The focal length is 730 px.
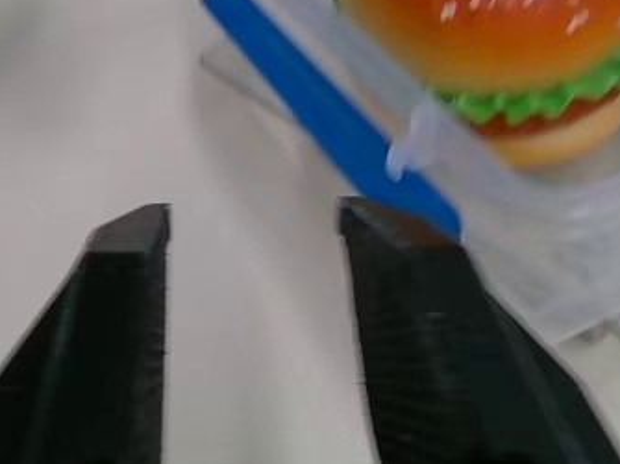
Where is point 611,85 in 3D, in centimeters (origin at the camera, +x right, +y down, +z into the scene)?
(8.9, -4.4, 22.4)

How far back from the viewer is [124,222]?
94 mm

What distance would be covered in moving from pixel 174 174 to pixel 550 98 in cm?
15.1

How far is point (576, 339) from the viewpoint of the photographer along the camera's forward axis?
22.6 cm

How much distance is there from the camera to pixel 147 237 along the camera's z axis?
0.083 m

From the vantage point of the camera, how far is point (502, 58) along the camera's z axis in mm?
209

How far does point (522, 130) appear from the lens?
9.15 inches

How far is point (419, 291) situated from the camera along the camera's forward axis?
0.239 feet

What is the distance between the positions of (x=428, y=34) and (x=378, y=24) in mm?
17

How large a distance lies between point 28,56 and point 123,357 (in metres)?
0.356

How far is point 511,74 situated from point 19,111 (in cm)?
24.4

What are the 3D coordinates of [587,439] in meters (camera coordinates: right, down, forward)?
(0.023, 0.017, 0.066)

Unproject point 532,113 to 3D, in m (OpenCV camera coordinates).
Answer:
(0.065, -0.036, 0.224)

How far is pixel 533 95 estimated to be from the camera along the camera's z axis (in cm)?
21.9

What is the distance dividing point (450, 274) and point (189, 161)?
0.790 feet

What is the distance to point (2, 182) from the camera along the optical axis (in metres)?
0.316

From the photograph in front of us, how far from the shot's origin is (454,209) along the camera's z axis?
19.5 centimetres
